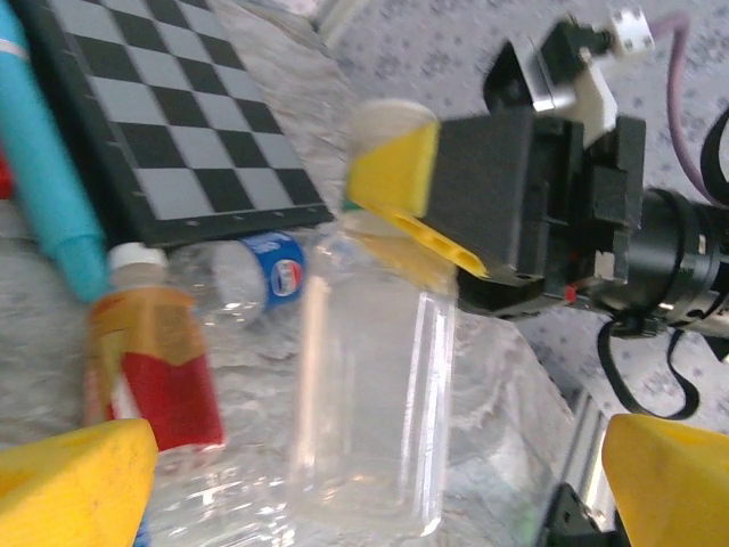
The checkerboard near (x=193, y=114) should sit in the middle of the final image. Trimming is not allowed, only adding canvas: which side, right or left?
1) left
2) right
1) left
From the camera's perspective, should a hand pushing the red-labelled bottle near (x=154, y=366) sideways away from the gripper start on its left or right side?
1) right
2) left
1) right
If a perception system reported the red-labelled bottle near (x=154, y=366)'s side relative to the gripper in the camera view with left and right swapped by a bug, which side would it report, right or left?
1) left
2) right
2) right
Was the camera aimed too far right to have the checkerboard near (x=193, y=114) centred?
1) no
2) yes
2) yes
